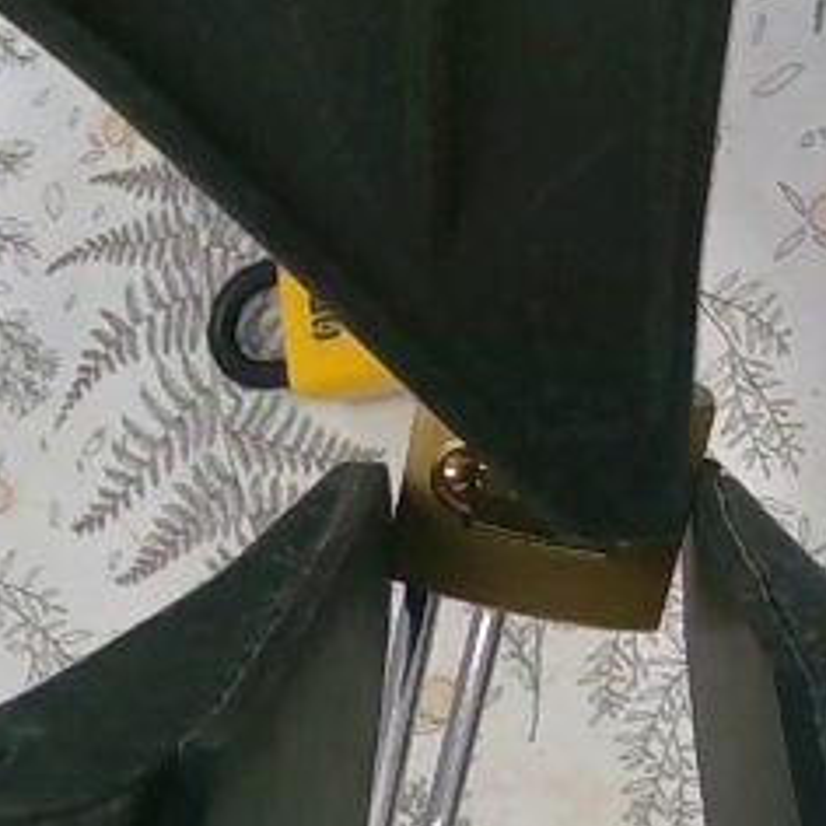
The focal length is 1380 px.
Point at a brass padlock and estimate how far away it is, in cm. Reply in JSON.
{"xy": [474, 540], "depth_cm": 14.1}
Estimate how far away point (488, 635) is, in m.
0.32
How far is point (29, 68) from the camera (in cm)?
38.8
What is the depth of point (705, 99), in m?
0.11
